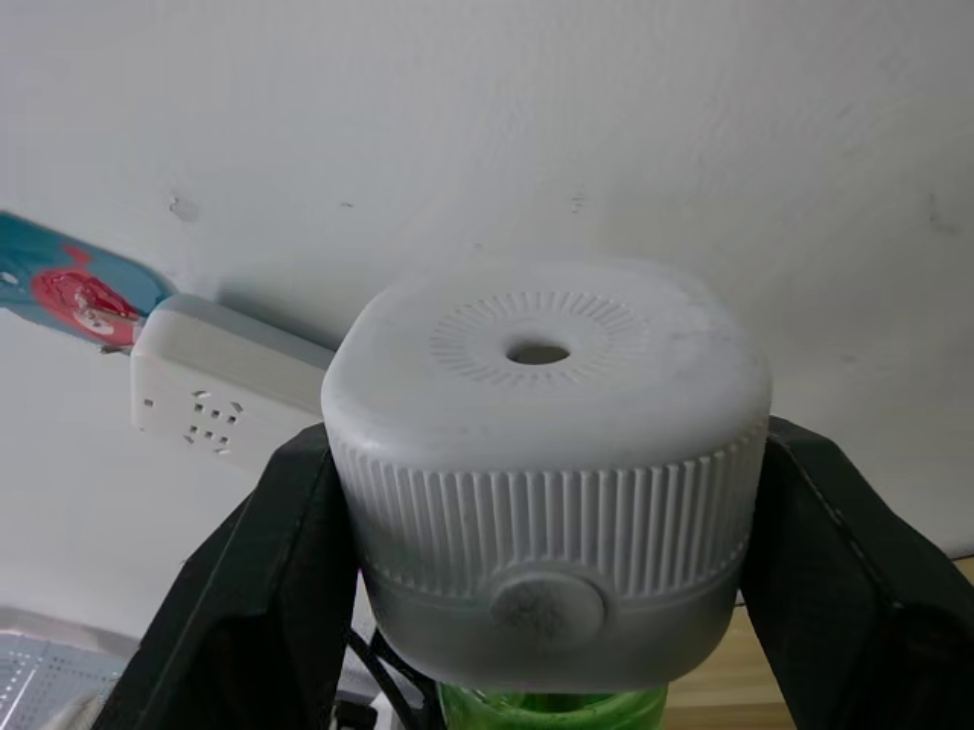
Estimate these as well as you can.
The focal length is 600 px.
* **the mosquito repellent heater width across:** 5.0 centimetres
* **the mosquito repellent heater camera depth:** 6.2 centimetres
